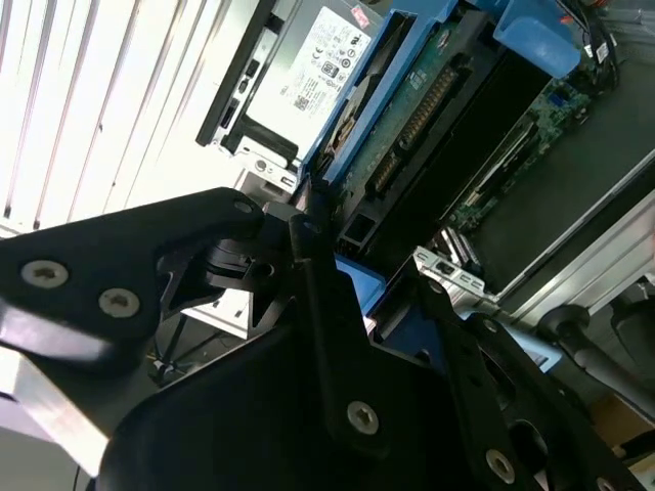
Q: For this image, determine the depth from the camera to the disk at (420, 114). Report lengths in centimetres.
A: About 11.3 centimetres.
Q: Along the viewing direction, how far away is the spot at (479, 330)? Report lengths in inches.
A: Around 4.6 inches.
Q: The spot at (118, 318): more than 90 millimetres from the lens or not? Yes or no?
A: no
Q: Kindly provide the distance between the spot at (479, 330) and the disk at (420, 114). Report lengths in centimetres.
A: Just about 6.4 centimetres.
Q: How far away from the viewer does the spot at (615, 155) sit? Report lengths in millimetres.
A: It's roughly 381 millimetres from the lens.
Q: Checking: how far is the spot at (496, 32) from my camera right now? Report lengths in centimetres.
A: Estimated at 9.5 centimetres.
